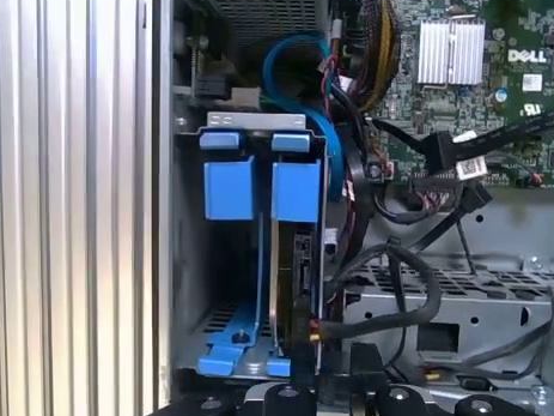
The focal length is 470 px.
Query: If you measured from the camera, would the spot at pixel (212, 52) or the spot at pixel (90, 279) be closer?
Result: the spot at pixel (212, 52)
Query: Do you think the spot at pixel (416, 188) or the spot at pixel (11, 277) is closer to the camera?
Result: the spot at pixel (416, 188)
Query: Which is farther from the spot the photo was taken from, the spot at pixel (11, 353) or the spot at pixel (183, 415)?
Result: the spot at pixel (11, 353)
